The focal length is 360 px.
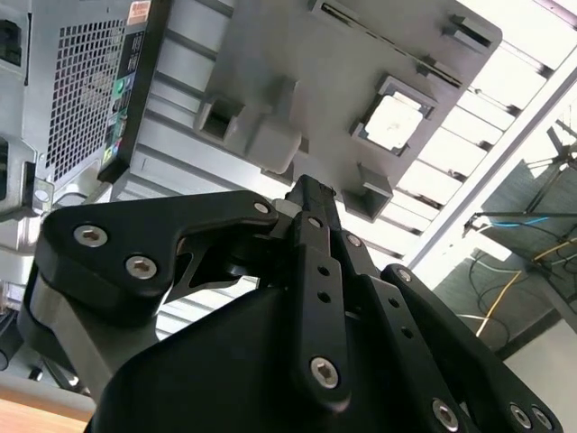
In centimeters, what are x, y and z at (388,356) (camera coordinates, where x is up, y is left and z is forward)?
(-3.1, -2.2, 7.8)

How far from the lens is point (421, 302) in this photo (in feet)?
0.350

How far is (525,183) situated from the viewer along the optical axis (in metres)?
1.275

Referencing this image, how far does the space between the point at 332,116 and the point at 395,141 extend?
0.065 m

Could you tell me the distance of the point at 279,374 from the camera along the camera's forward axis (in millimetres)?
66

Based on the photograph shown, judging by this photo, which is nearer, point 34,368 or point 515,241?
point 515,241

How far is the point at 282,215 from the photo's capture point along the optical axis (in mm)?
128

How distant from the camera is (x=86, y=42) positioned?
8.66 inches

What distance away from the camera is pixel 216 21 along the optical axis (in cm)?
31.1

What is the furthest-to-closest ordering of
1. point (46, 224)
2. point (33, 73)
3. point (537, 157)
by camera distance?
point (537, 157) > point (33, 73) > point (46, 224)

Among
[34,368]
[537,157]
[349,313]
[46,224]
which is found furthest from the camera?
[34,368]

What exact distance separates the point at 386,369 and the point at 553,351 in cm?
198.6

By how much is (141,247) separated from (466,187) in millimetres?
386

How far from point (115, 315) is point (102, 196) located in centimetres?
29.0

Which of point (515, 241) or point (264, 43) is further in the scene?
point (515, 241)

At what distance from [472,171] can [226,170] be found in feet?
0.866

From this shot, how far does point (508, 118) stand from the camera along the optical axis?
347 millimetres

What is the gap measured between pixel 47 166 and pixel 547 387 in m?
2.016

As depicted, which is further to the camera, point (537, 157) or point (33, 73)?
point (537, 157)

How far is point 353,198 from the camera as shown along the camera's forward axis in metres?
0.381

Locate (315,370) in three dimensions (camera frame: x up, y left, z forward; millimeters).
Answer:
(-28, -5, 63)

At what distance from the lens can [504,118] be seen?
34.7 cm

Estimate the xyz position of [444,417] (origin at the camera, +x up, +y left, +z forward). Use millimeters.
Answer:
(-37, -29, 64)
